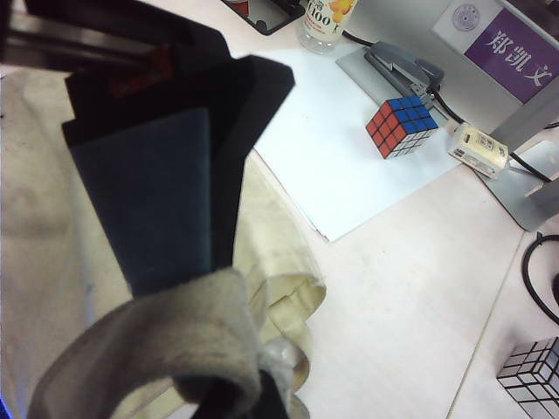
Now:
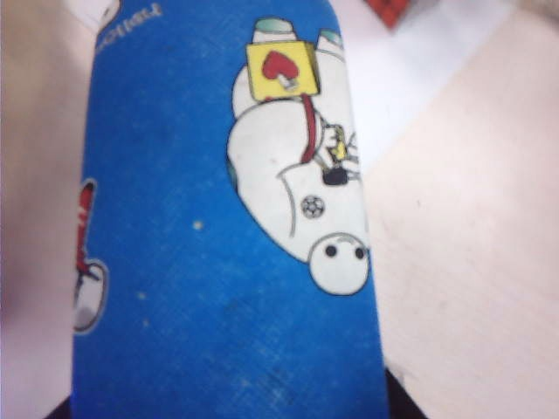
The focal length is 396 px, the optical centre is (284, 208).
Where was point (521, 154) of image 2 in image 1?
[448, 243]
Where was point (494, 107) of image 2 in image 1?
[436, 213]
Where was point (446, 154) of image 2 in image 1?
[403, 229]
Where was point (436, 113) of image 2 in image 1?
[401, 206]
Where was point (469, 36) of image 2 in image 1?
[428, 172]
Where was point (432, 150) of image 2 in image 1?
[395, 224]
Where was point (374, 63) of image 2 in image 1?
[370, 170]
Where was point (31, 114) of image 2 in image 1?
hidden
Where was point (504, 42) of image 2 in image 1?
[449, 180]
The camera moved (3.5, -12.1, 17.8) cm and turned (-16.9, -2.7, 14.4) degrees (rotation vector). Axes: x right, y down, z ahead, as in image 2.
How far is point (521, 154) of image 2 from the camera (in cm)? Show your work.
Same point in image 1: (448, 243)
Lens distortion: small
Without the rotation = (448, 243) rotated by (16.9, 2.7, -14.4) degrees = (465, 78)
Parallax in y = 78 - 154 = -76 px
Pixels from centre = 78 - 208 = -130 px
Depth = (focal length * move down - pixels from centre * move ahead) / parallax = (396 * (-12.1) - (-130) * 17.8) / (-76) = (-4791.6 - (-2314)) / (-76) = -2477.6 / (-76) = 32.6 cm
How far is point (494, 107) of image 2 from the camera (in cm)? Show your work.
Same point in image 1: (436, 213)
Lens distortion: small
Without the rotation = (436, 213) rotated by (16.9, 2.7, -14.4) degrees = (448, 49)
Parallax in y = 49 - 107 = -58 px
Pixels from centre = 49 - 208 = -159 px
Depth = (focal length * move down - pixels from centre * move ahead) / parallax = (396 * (-12.1) - (-159) * 17.8) / (-58) = (-4791.6 - (-2830.2)) / (-58) = -1961.4 / (-58) = 33.8 cm
